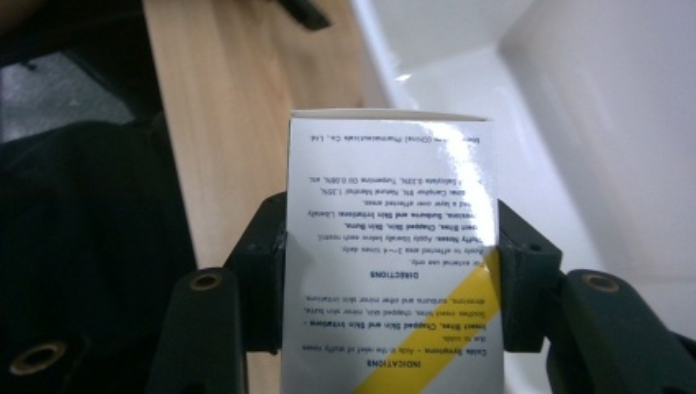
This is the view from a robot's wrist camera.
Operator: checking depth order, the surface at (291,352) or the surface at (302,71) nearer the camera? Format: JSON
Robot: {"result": "surface at (291,352)"}
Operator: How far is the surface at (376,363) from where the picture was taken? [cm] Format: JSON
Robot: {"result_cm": 7.3}
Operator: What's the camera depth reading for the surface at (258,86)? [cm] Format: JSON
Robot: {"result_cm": 31.3}
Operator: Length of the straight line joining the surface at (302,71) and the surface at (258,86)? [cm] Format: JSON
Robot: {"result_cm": 4.1}
